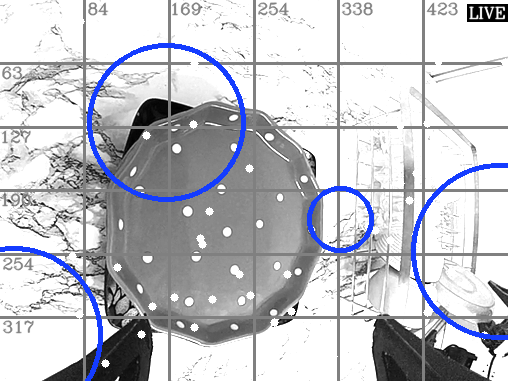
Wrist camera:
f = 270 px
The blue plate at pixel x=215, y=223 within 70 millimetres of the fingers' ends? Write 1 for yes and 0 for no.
0
